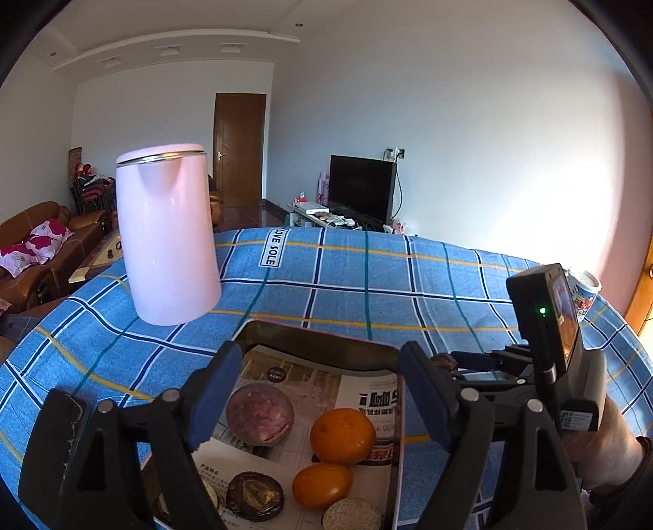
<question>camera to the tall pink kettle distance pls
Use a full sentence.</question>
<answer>Measured from the camera, the tall pink kettle is 23.5 cm away.</answer>
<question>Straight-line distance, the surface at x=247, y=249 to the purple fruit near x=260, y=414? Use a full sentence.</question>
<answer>A string stretched from the surface at x=247, y=249 to the purple fruit near x=260, y=414 would measure 31.3 cm.</answer>
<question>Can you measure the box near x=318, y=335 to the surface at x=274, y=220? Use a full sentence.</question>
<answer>The box near x=318, y=335 and the surface at x=274, y=220 sit about 349.2 cm from each other.</answer>
